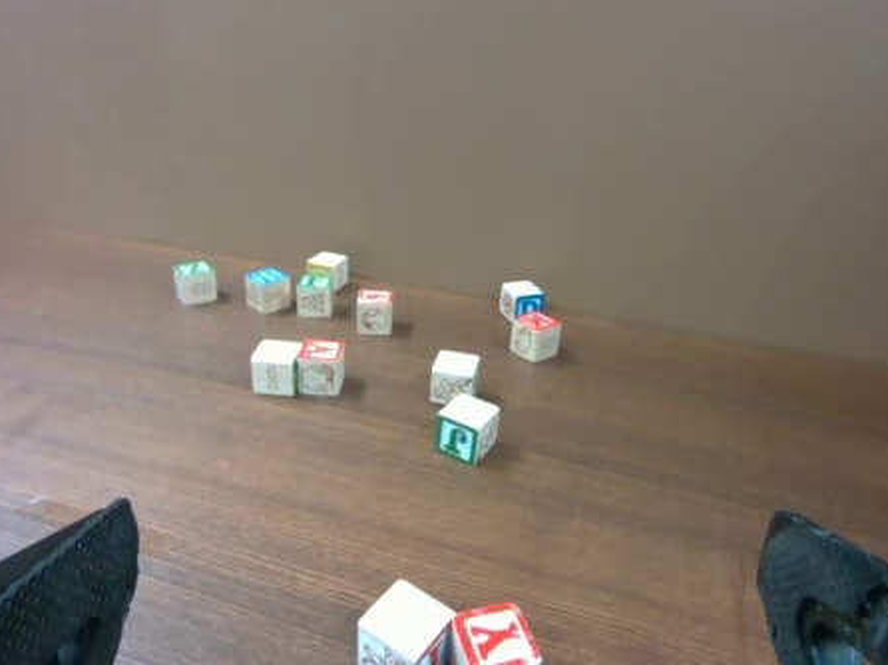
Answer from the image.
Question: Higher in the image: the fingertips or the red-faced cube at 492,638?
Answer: The fingertips

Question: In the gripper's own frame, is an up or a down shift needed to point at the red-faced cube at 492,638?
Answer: Down

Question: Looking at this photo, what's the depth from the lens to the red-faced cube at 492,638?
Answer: 0.262 m

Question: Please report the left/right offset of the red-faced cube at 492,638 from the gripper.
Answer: Right 0.017 m

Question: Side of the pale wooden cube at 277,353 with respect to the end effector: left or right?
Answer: Left

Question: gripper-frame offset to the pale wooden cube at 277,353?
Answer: Left 0.125 m, then down 0.151 m, then forward 0.331 m

